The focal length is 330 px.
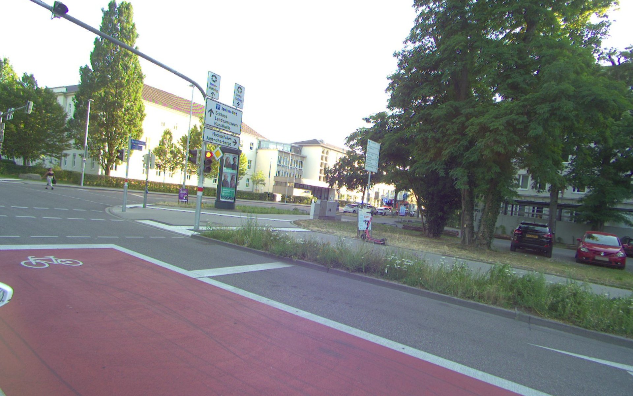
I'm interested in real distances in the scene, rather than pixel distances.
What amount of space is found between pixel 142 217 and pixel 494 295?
46.1 ft

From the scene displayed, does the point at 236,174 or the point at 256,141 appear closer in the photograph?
the point at 236,174

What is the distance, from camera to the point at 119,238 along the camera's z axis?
911 centimetres

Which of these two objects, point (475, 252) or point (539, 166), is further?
point (475, 252)

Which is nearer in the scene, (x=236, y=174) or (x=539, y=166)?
(x=539, y=166)

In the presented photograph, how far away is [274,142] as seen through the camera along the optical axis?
77.7 m

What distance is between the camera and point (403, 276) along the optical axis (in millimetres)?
7548

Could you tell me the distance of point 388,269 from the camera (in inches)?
306

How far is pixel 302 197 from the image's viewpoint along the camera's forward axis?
62.4 meters

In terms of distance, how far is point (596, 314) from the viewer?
224 inches

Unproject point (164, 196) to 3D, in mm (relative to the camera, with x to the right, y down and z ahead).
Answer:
(-16715, -1132, 35449)

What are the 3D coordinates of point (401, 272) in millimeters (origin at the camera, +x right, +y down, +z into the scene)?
(1996, 1502, 7760)

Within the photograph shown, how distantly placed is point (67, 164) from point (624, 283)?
6710 centimetres

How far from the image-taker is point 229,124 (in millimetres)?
13141

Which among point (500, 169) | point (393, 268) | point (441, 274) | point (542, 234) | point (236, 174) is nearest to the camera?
point (441, 274)

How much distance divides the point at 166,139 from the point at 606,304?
1924 inches

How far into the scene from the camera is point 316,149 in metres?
78.7

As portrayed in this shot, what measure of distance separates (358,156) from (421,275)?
3176 centimetres

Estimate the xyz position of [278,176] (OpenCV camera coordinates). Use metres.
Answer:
(-9.46, -7.14, 78.15)

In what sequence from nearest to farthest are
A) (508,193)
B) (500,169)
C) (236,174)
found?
(508,193) < (500,169) < (236,174)

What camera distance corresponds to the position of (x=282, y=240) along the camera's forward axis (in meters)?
10.0

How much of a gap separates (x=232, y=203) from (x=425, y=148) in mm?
14444

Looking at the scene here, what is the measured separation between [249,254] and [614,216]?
30730 millimetres
